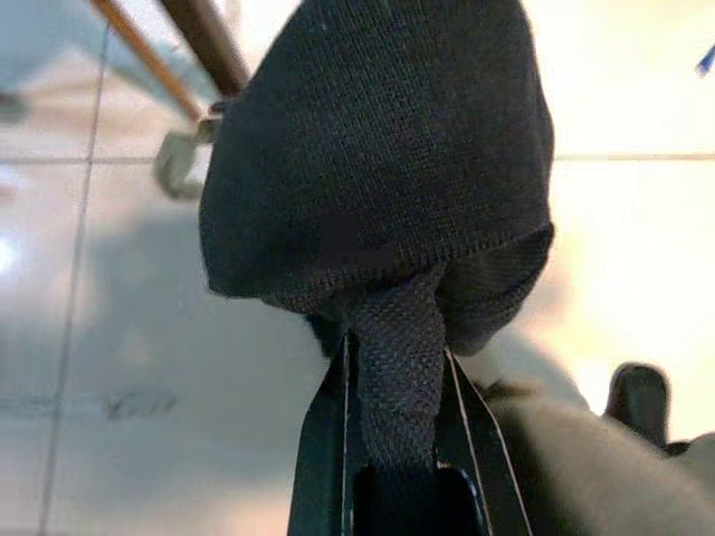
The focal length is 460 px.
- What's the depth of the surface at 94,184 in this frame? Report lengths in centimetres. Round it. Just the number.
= 73
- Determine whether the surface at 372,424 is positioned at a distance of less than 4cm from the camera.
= no
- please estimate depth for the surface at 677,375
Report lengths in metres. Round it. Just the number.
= 0.58
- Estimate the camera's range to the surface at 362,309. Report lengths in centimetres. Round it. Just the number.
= 8
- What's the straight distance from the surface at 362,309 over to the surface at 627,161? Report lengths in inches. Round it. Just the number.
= 27
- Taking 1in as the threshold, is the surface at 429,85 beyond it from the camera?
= yes
